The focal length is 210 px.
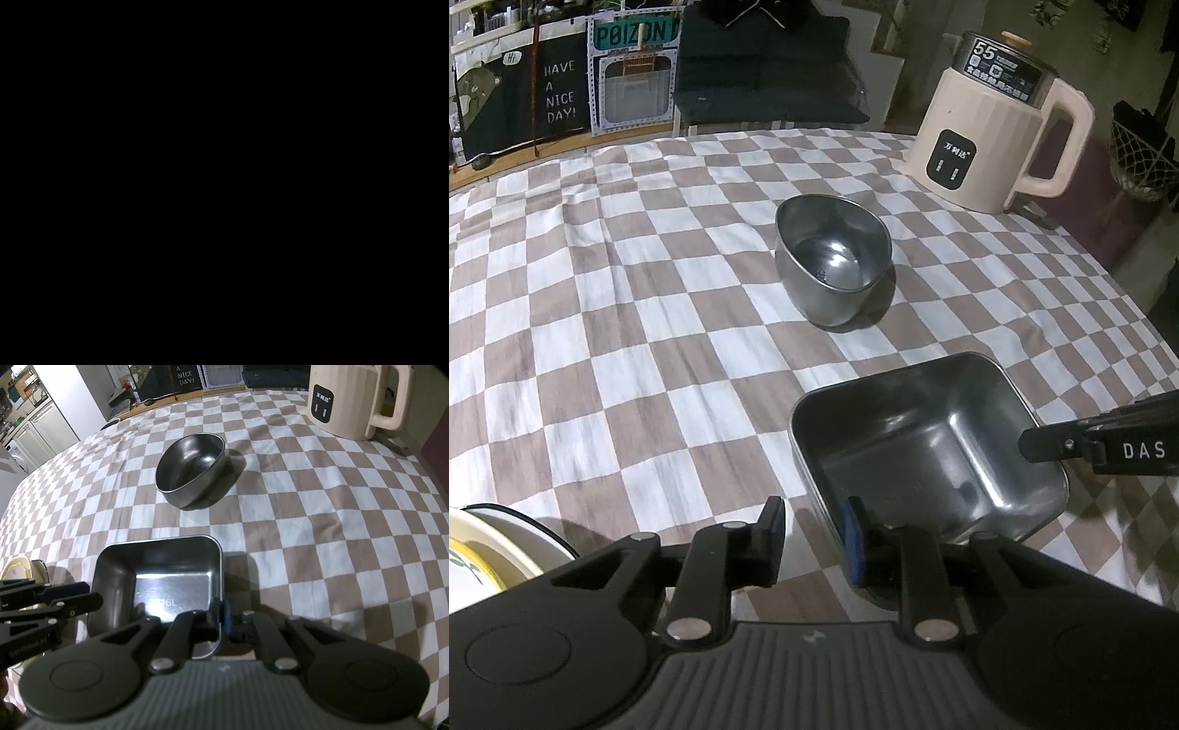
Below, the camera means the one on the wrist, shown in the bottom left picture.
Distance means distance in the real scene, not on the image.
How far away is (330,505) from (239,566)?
5.38 inches

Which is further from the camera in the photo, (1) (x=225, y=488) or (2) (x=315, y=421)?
(2) (x=315, y=421)

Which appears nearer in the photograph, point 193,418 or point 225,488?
point 225,488

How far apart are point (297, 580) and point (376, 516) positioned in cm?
14.5

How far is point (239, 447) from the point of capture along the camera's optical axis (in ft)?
0.965

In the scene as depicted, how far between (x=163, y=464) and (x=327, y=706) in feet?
0.933

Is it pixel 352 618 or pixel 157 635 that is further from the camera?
pixel 352 618

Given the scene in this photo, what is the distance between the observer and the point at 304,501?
23.8 centimetres

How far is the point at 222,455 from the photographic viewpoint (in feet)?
0.766

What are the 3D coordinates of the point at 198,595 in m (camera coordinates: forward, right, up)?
(0.210, -0.027, -0.040)

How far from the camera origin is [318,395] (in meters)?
0.250

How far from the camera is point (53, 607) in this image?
0.400 ft

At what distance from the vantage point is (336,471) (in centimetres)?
25.1

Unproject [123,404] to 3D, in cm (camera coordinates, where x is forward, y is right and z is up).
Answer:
(157.4, -106.6, 158.8)

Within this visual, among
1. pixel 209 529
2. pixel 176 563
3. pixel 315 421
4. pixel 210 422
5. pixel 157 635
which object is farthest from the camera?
pixel 210 422

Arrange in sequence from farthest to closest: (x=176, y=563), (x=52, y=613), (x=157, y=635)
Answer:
(x=176, y=563)
(x=52, y=613)
(x=157, y=635)

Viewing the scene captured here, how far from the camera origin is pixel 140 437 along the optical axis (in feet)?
1.192

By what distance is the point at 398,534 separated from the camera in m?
0.199

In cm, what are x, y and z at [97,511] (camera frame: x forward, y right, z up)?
(29.1, -20.8, 7.2)

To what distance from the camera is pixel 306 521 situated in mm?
226

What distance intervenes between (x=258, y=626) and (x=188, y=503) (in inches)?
7.87

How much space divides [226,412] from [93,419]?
2.077m

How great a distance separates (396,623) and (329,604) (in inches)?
3.56
